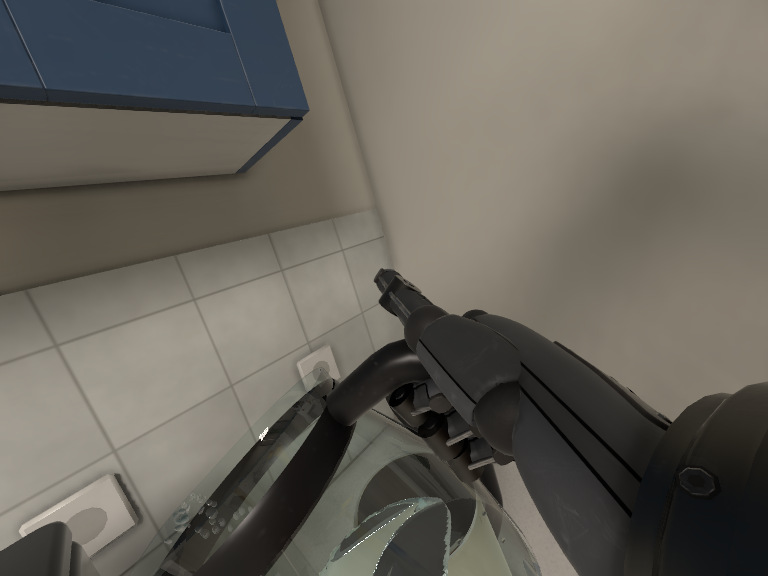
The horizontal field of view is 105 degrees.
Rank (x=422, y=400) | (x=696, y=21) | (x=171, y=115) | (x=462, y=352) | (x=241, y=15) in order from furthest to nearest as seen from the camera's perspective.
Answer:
(x=696, y=21) > (x=241, y=15) > (x=171, y=115) > (x=422, y=400) > (x=462, y=352)

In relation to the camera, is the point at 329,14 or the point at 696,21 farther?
the point at 329,14

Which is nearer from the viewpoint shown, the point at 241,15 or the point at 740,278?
the point at 241,15

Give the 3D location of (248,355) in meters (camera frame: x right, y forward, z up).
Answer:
(-0.229, 0.501, -0.114)

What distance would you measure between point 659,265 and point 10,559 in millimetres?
733

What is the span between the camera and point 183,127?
31.0 centimetres

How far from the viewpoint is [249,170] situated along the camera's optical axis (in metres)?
0.53

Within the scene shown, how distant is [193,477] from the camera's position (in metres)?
0.44

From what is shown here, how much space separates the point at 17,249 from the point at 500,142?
2.208 ft

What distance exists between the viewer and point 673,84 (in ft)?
1.19

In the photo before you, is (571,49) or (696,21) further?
(571,49)

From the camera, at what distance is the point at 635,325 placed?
472 mm

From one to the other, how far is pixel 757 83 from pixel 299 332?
2.273 ft

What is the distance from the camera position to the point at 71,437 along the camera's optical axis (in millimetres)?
354

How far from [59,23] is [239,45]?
138 millimetres

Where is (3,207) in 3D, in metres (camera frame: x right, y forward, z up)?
(-0.426, 0.332, 0.090)

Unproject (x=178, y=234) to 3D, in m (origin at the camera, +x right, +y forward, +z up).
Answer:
(-0.309, 0.446, 0.080)

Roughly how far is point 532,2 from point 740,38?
24.3cm

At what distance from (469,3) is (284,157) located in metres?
0.40

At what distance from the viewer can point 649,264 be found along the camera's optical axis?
43.5 cm

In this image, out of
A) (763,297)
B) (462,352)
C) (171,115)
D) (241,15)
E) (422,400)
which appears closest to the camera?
(462,352)

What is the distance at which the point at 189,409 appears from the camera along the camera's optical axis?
0.44 metres

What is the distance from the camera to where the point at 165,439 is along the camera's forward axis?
416 mm
